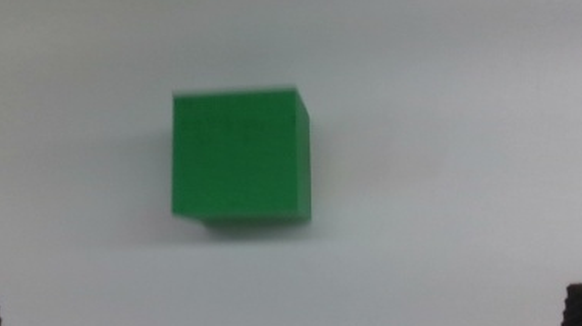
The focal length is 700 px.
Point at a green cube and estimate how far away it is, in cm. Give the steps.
Pixel: (239, 129)
Opposite edges: (241, 91), (241, 221)
Size in pixels = 221 - 91 = 130 px
Physical size ~ 4.9 cm
Depth = focal length * physical size / size in pixels = 700 * 4.9 / 130 = 26.4 cm
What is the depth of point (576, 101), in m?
0.29
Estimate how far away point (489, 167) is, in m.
0.30
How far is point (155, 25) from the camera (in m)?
0.34
